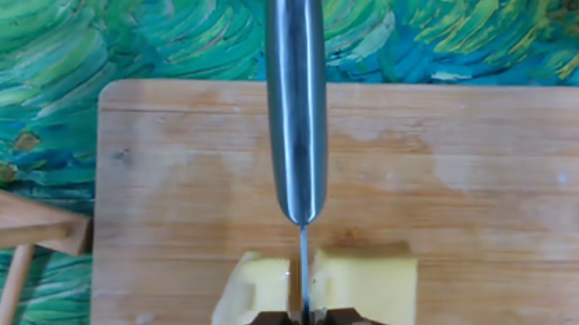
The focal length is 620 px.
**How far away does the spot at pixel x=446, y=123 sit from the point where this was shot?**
321 mm

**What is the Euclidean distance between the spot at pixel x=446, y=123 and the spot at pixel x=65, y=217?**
207 mm

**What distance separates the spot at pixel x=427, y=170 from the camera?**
321 mm

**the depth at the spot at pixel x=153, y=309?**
325 mm

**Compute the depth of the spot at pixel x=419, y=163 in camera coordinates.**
321 mm

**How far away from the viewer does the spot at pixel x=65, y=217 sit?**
338 mm

